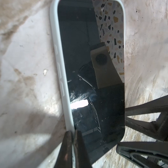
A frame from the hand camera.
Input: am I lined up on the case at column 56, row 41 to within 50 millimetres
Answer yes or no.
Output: No
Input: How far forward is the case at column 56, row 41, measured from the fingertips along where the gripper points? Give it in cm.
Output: 2.2 centimetres
